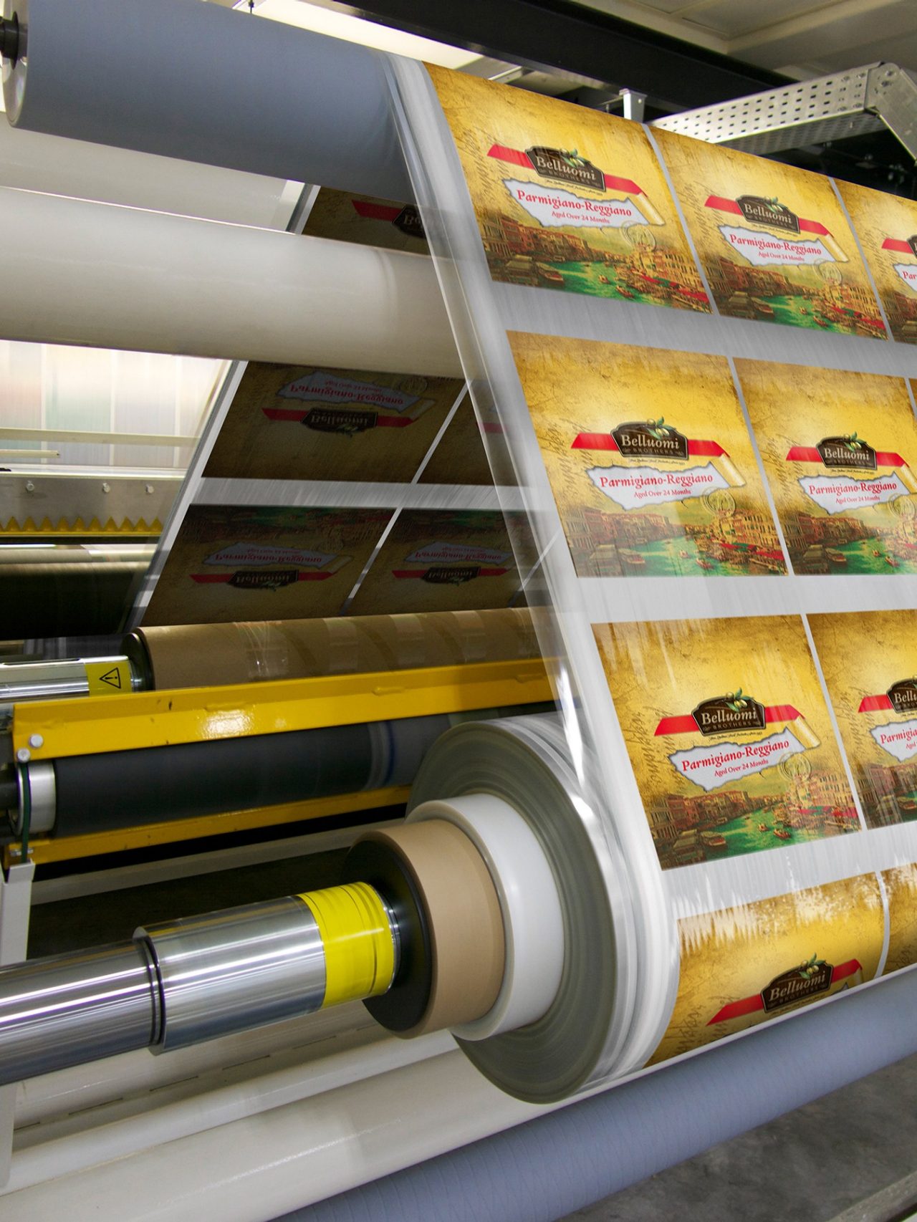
Edge to edge, the silver metal cylinder at column 235, row 970 spans 7 cm.
The breadth of the printed label at column 647, row 460 is about 16 cm.
The metal roller at column 219, row 773 is at a depth of 139 cm.
